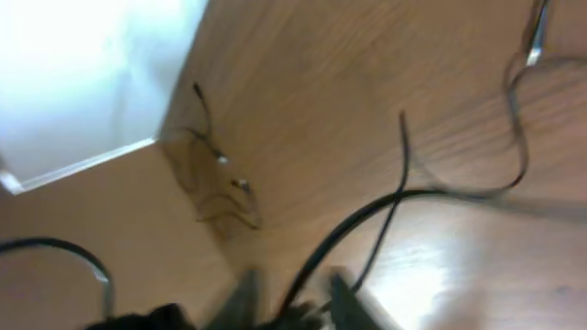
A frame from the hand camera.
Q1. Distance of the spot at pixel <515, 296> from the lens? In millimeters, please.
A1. The spot at pixel <515, 296> sits about 368 mm away.

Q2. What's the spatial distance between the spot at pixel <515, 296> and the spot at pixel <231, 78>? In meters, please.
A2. Best guess: 0.547 m.

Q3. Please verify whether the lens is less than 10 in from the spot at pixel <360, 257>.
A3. No

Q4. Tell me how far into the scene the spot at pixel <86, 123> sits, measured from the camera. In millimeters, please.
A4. Around 716 mm.

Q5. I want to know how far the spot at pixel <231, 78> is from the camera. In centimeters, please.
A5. That's 59.4 cm.

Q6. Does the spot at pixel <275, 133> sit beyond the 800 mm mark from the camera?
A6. No

